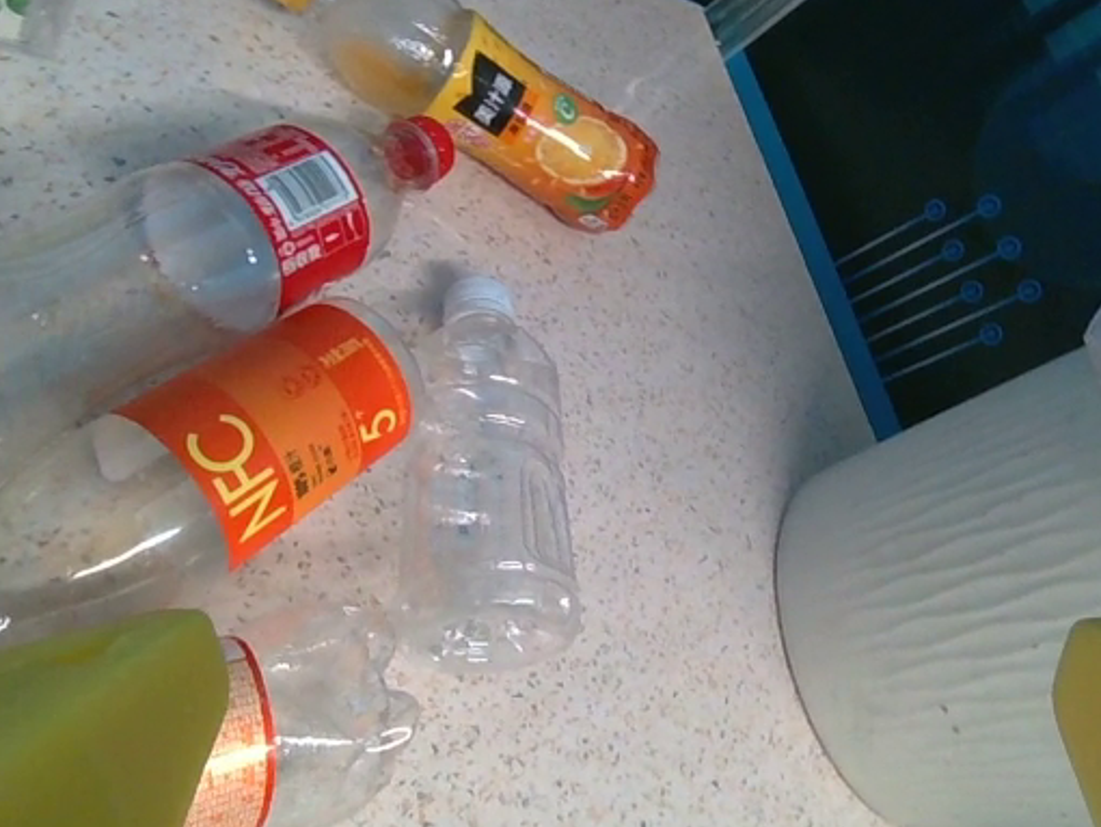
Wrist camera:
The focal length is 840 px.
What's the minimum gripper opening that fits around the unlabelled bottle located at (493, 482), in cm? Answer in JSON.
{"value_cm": 5.6}
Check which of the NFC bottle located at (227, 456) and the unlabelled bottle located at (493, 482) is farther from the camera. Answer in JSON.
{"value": "unlabelled bottle"}
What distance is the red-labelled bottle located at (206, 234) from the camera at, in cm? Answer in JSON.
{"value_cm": 25.7}
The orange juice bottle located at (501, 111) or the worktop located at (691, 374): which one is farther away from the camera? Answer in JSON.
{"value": "worktop"}
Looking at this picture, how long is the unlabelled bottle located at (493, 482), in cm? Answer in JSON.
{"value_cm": 16.3}
